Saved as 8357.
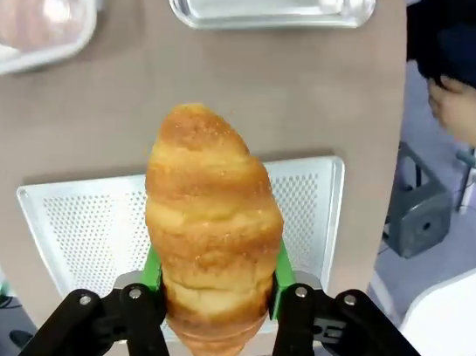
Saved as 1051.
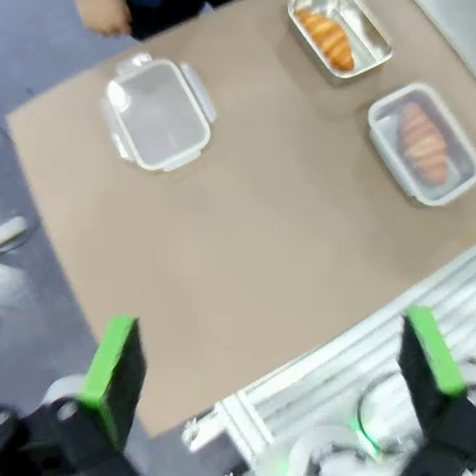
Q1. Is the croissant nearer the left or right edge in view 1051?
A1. right

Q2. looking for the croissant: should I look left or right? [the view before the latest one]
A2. left

